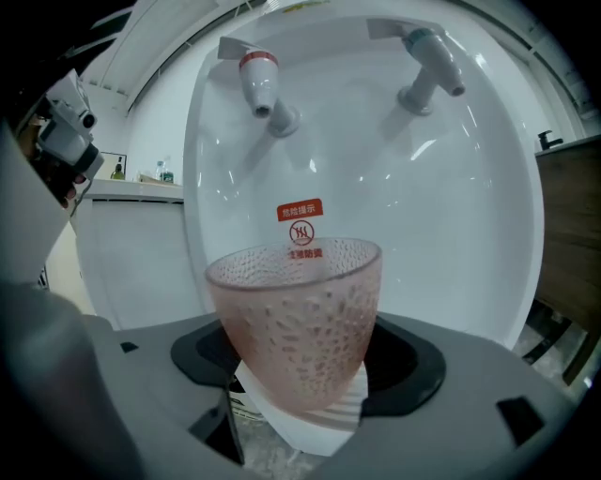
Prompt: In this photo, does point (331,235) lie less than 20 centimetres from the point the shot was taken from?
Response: Nope.

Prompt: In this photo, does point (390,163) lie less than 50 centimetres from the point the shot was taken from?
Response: Yep.

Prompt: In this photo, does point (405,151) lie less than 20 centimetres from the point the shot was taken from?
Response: Nope.

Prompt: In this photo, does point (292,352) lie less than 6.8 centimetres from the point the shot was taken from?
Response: Yep.

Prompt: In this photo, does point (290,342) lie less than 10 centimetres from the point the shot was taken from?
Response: Yep.

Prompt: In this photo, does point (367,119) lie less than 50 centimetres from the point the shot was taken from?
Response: Yep.

